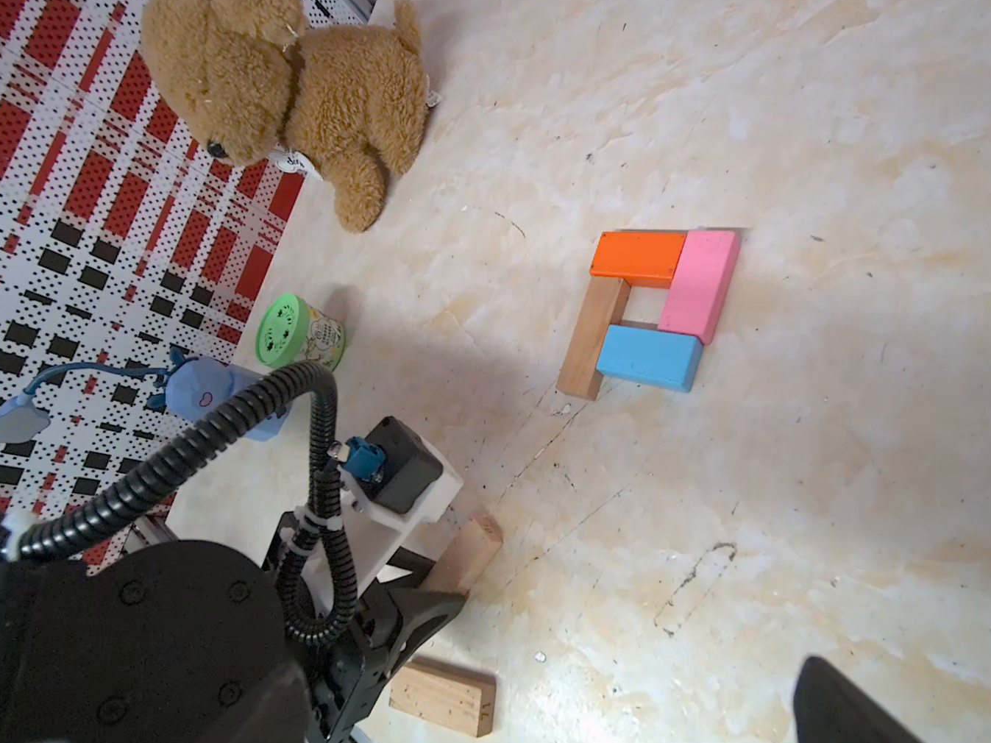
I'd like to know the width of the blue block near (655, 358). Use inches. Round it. 1 inch
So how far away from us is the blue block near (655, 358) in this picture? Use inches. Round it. 11 inches
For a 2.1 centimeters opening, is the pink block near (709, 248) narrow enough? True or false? false
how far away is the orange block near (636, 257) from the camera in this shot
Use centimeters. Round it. 31 centimeters
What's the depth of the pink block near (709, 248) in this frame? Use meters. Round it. 0.29 meters
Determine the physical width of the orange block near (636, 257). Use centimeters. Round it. 3 centimeters
